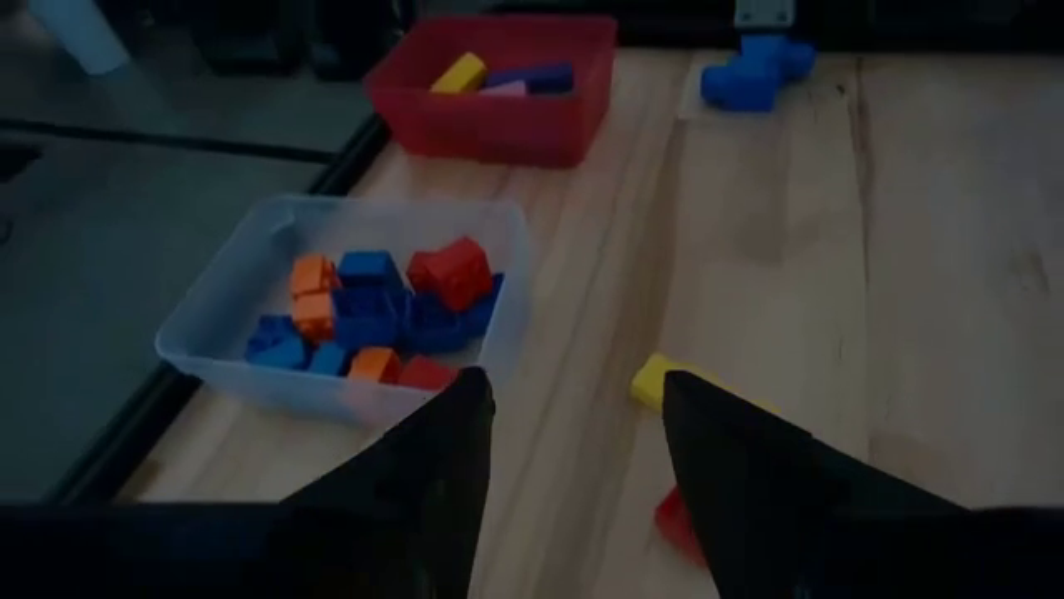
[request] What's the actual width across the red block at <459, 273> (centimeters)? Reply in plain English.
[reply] The true width of the red block at <459, 273> is 3.4 cm.
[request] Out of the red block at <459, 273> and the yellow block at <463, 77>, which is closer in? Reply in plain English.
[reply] Looking at the red block at <459, 273> and the yellow block at <463, 77>, the camera sits closer to the red block.
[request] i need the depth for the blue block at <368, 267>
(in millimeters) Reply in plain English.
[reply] From the viewpoint of this photo, the blue block at <368, 267> is 345 mm away.
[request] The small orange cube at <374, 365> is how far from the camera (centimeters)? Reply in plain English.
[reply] From the lens, the small orange cube at <374, 365> is about 29.5 cm away.
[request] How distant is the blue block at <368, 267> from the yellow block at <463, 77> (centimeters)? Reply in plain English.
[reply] The segment joining the yellow block at <463, 77> and the blue block at <368, 267> has a length of 22.4 cm.
